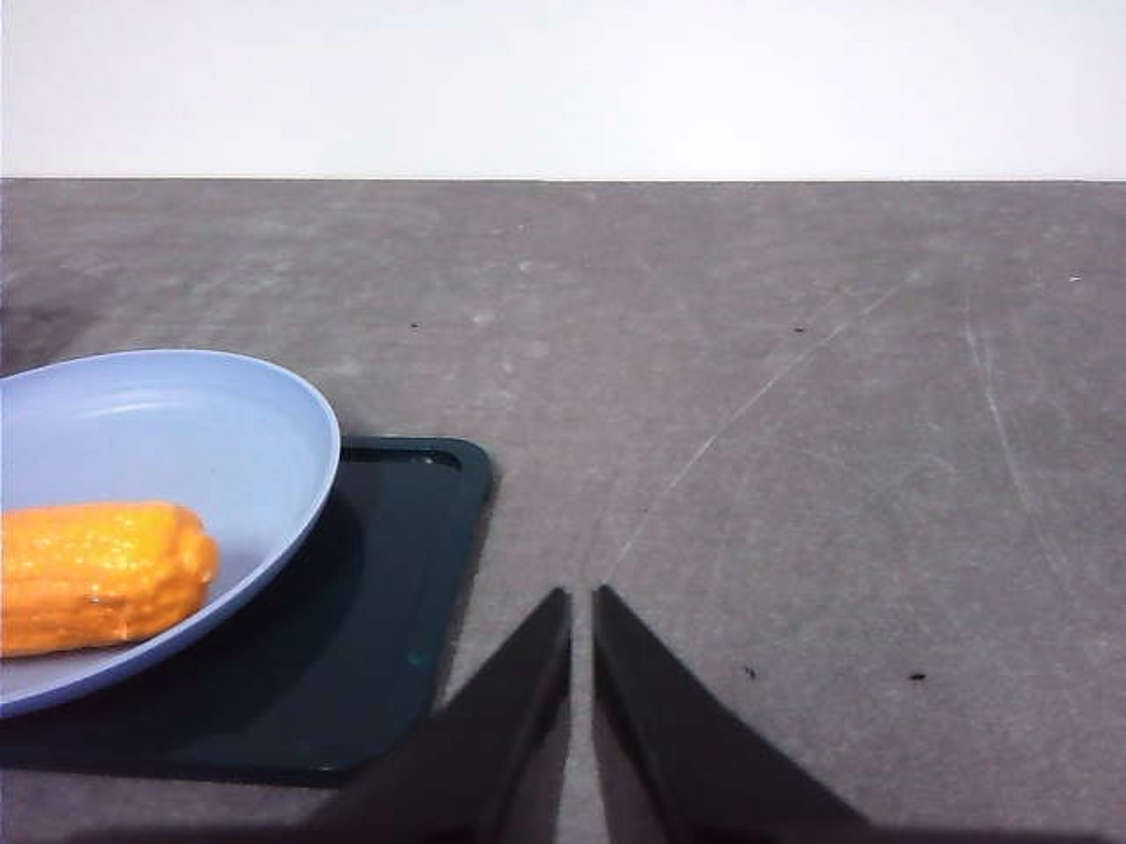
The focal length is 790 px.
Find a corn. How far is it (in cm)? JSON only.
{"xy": [108, 572], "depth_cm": 23.6}
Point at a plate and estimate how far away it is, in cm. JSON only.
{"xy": [224, 435], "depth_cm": 35.8}
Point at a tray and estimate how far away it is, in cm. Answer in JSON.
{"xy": [319, 676], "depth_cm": 25.1}
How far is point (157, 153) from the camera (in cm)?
69.7
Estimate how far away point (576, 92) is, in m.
0.649
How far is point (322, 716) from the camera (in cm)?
23.8
